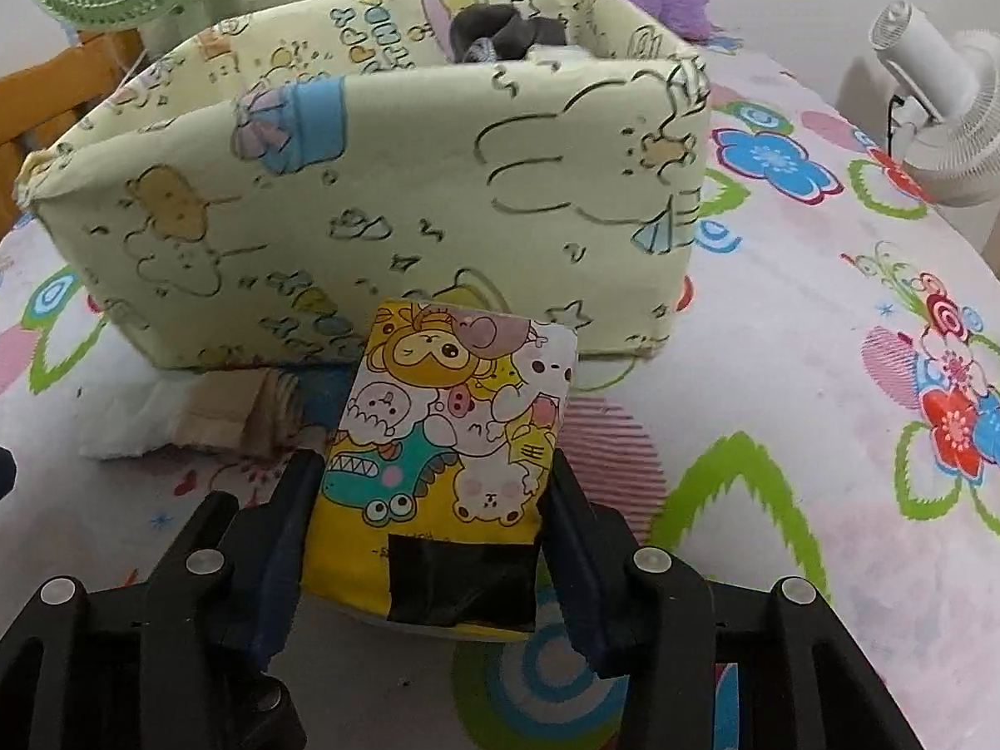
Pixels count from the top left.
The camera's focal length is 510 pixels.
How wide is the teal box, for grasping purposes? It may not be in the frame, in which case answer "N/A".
N/A
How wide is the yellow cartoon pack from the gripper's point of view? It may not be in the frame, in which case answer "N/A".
about 0.046 metres
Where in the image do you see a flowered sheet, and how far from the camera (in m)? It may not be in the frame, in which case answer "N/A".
(806, 429), 0.128 metres
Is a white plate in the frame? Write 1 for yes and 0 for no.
0
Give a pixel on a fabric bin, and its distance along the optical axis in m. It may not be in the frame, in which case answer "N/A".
(382, 196), 0.118 metres
